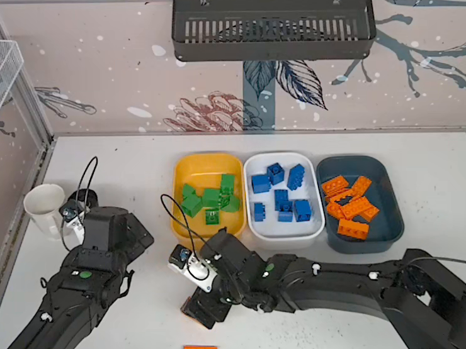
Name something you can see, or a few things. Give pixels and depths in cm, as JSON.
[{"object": "blue lego", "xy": [261, 183], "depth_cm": 111.7}, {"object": "orange lego", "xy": [356, 229], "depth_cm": 101.7}, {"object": "blue lego", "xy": [303, 209], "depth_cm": 105.2}]
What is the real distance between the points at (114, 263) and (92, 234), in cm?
5.7
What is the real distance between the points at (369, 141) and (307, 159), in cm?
28.3
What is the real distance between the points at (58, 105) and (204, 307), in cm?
71.7
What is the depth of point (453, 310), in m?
0.530
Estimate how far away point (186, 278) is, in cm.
79.9
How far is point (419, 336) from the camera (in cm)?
49.5
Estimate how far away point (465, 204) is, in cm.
108.8
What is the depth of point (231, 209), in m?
1.057
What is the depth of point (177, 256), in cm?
79.1
